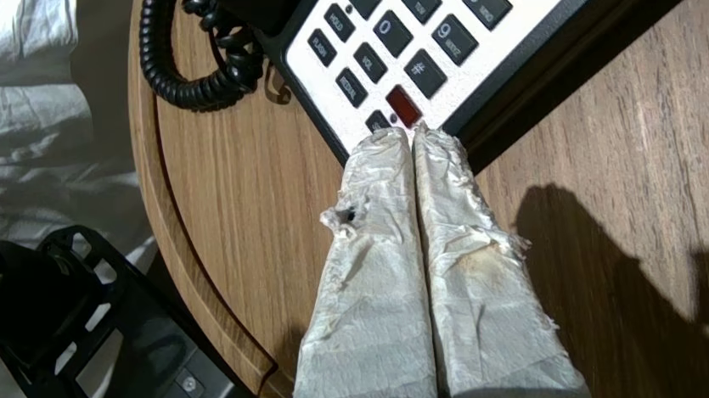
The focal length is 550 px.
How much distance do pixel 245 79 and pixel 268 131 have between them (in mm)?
29

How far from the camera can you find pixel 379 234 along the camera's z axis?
0.305ft

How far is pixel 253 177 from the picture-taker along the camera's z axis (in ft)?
0.927

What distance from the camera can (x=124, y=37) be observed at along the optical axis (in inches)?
21.38

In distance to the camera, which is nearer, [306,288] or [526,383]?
[526,383]

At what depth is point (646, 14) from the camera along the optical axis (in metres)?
0.178

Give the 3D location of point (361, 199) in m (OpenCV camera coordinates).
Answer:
(0.001, 0.000, 0.100)

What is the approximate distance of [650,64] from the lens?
0.585ft

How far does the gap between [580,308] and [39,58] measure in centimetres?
48.7

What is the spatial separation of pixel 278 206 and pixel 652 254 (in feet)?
0.543

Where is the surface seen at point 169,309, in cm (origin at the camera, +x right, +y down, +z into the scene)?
(-16.5, 9.8, 49.2)

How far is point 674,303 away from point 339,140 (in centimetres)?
12.9

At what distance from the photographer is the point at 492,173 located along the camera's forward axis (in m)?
0.211

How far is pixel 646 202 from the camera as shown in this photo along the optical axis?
0.180 metres

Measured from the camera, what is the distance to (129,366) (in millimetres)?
504

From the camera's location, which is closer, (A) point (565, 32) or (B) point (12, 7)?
(A) point (565, 32)

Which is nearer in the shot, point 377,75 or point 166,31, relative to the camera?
point 377,75

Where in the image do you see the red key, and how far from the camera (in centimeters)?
(402, 104), 19.0 centimeters
